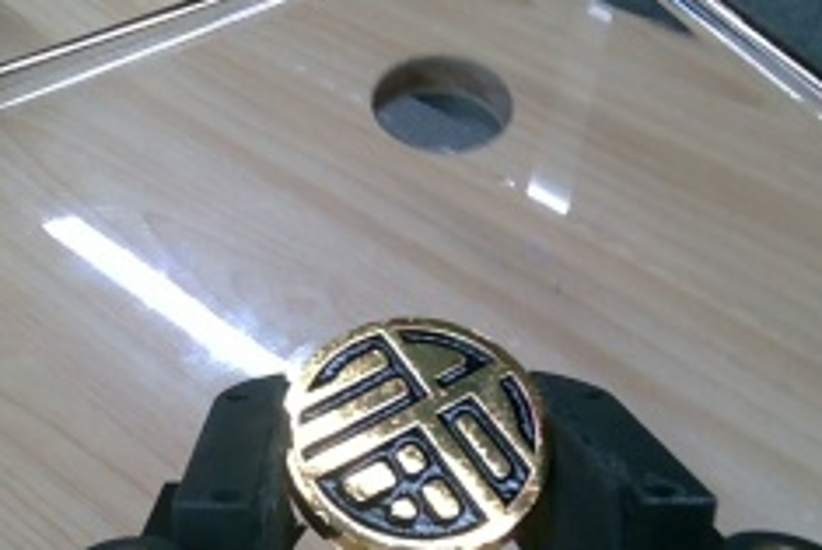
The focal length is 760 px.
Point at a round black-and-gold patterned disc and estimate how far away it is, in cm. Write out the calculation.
Location: (417, 457)
Endpoints: (292, 444), (543, 444)
Span in pixels = 543 - 292 = 251 px
Actual span ~ 3.0 cm
Distance = focal length * actual span / span in pixels = 760 * 3.0 / 251 = 9.1 cm
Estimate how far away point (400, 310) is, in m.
0.227
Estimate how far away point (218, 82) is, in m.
0.277
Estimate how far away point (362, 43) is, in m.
0.287
